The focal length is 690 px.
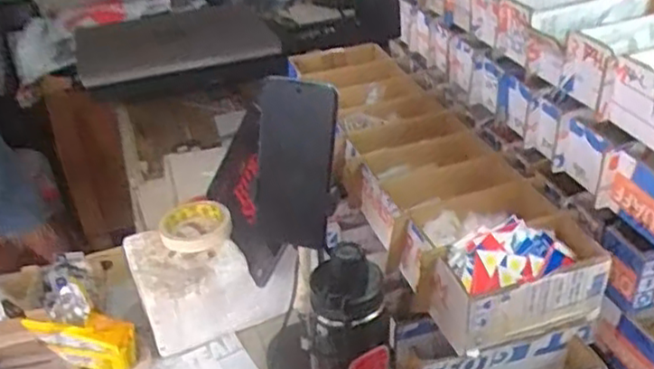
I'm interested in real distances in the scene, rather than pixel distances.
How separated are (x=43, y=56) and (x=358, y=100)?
166.7 cm

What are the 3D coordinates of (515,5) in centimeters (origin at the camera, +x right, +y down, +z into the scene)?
(22.2, -21.1, 81.6)

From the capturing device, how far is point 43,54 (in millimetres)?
2362

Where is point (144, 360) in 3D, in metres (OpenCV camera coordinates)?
(-0.236, 0.228, 0.895)

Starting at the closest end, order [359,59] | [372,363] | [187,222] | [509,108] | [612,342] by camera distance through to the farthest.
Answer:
[372,363]
[612,342]
[509,108]
[187,222]
[359,59]

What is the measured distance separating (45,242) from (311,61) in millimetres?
1159

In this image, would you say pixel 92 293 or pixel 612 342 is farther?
pixel 92 293

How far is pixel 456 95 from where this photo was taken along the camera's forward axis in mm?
1024

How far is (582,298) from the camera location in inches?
26.58

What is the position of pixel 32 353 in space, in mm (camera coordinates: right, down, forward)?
(-384, 220, 904)

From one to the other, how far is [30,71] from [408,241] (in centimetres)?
212.5

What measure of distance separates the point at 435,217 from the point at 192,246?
0.342m

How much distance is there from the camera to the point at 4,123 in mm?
2686

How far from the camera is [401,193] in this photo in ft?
2.803

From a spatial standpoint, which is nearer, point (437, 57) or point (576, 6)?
point (576, 6)

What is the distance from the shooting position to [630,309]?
0.712 meters

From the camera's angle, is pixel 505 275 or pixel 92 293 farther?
pixel 92 293

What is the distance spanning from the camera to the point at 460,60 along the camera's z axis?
967 millimetres

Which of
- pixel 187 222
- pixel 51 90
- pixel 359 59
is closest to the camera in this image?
pixel 187 222

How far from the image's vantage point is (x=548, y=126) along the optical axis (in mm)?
809

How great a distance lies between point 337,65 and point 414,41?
13.2 centimetres

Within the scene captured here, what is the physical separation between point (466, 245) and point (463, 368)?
0.391ft

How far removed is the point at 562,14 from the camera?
78.5 centimetres
